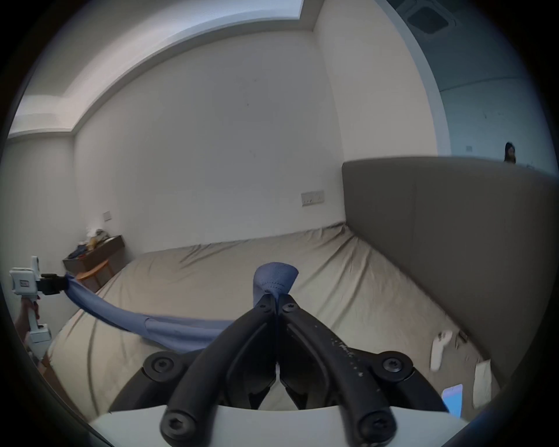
Looking through the camera, the point at <340, 330> is about 428 mm away.
The distance from the camera to the point at <324, 134> is 1083 mm.
Along the camera's viewing axis, the point at <255, 161> is 1134 mm out.
The z-distance from the camera to the point at <180, 271> is 922 mm.
From the camera, the point at <382, 96> is more distant than the point at <410, 168> by 71 mm.
